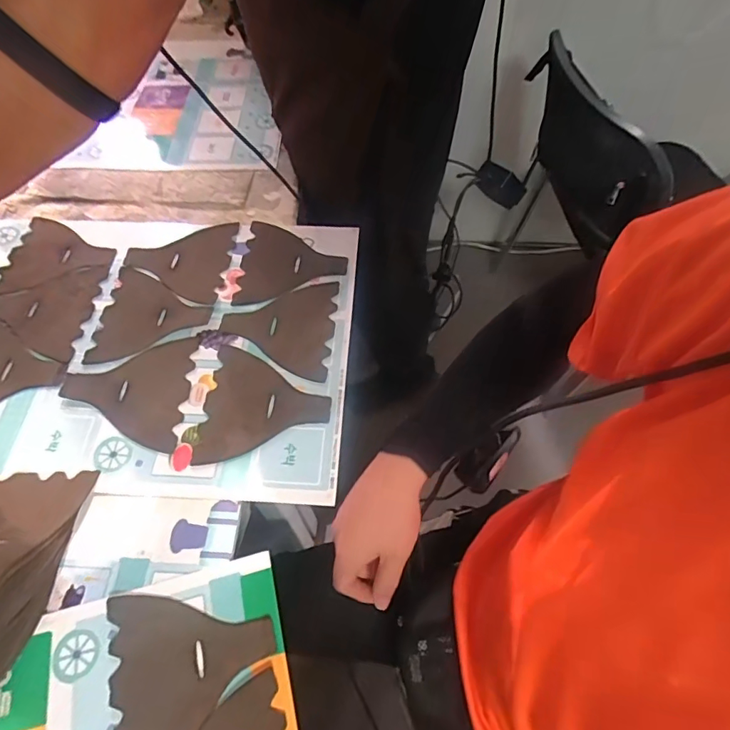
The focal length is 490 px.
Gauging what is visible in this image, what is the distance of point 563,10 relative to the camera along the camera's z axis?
888mm

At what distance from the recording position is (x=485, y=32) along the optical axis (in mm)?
573

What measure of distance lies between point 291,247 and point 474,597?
0.501 meters

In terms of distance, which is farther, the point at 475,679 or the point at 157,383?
the point at 157,383

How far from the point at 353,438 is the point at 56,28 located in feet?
3.736

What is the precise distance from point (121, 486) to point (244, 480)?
131 millimetres

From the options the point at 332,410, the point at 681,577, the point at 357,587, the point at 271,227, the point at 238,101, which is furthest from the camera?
the point at 238,101

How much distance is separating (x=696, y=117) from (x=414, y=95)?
3.473 feet

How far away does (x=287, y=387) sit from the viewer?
57.6 cm

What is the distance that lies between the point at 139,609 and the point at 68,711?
89mm

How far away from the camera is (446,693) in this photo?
0.522 m

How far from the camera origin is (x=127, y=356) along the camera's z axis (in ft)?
1.997

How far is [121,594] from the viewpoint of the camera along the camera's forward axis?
46.4cm

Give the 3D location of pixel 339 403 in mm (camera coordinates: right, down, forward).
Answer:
(-29, 44, 561)

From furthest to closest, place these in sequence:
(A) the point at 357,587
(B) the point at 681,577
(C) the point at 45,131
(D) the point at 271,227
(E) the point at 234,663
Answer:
(D) the point at 271,227
(A) the point at 357,587
(E) the point at 234,663
(C) the point at 45,131
(B) the point at 681,577

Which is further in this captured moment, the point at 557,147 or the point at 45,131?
the point at 557,147

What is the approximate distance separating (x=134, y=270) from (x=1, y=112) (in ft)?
1.125

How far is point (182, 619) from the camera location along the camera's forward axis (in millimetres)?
452

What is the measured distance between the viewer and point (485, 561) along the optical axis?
0.541 m

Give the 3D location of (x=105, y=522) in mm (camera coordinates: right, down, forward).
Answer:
(-266, 162, 503)

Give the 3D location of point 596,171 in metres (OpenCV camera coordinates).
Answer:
(0.447, -0.374, 0.945)

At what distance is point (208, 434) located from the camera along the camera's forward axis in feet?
1.803

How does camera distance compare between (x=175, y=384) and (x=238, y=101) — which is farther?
(x=238, y=101)
